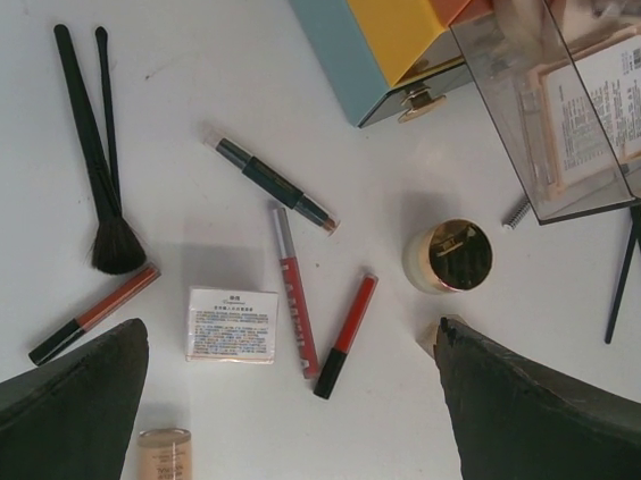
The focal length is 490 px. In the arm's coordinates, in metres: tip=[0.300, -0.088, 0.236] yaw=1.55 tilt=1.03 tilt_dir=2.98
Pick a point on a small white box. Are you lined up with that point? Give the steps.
Small white box: at (231, 320)
Where the gripper would land, going straight down: (234, 333)
Gap right in the picture ≈ -0.002 m
Gap up in the picture ≈ 0.009 m
Picture right, in the arm's axes = (cos(yaw), sin(yaw)) = (cos(1.55), sin(1.55)) = (0.021, 1.000)
Picture up, in the arm's axes = (-sin(yaw), cos(yaw)) = (-1.000, 0.021)
Move = gap right × picture right + gap up × picture up = -0.002 × (0.021, 1.000) + 0.009 × (-1.000, 0.021) = (-0.009, -0.002) m
New position = tip + move = (0.300, -0.088) + (-0.009, -0.002) = (0.291, -0.090) m
Distance to move = √((-0.009)² + (-0.002)²) = 0.009 m
Lined up (within 0.02 m)? 0.009 < 0.02, so yes
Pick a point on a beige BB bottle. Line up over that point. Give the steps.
Beige BB bottle: at (164, 445)
Where the gripper would land, going straight down: (234, 333)
Gap right in the picture ≈ -0.043 m
Gap up in the picture ≈ -0.073 m
Picture right, in the arm's axes = (cos(yaw), sin(yaw)) = (cos(1.55), sin(1.55)) = (0.021, 1.000)
Picture up, in the arm's axes = (-sin(yaw), cos(yaw)) = (-1.000, 0.021)
Move = gap right × picture right + gap up × picture up = -0.043 × (0.021, 1.000) + (-0.073) × (-1.000, 0.021) = (0.072, -0.045) m
New position = tip + move = (0.300, -0.088) + (0.072, -0.045) = (0.372, -0.133) m
Distance to move = √(0.072² + (-0.045)²) = 0.085 m
Lined up before the move (within 0.02 m)? 0.085 ≥ 0.02, so no
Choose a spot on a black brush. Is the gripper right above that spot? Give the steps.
Black brush: at (117, 249)
Where the gripper would land, going straight down: (234, 333)
Gap right in the picture ≈ -0.079 m
Gap up in the picture ≈ 0.060 m
Picture right, in the arm's axes = (cos(yaw), sin(yaw)) = (cos(1.55), sin(1.55)) = (0.021, 1.000)
Picture up, in the arm's axes = (-sin(yaw), cos(yaw)) = (-1.000, 0.021)
Move = gap right × picture right + gap up × picture up = -0.079 × (0.021, 1.000) + 0.060 × (-1.000, 0.021) = (-0.062, -0.078) m
New position = tip + move = (0.300, -0.088) + (-0.062, -0.078) = (0.238, -0.166) m
Distance to move = √((-0.062)² + (-0.078)²) = 0.100 m
Lined up (within 0.02 m)? 0.100 ≥ 0.02, so no
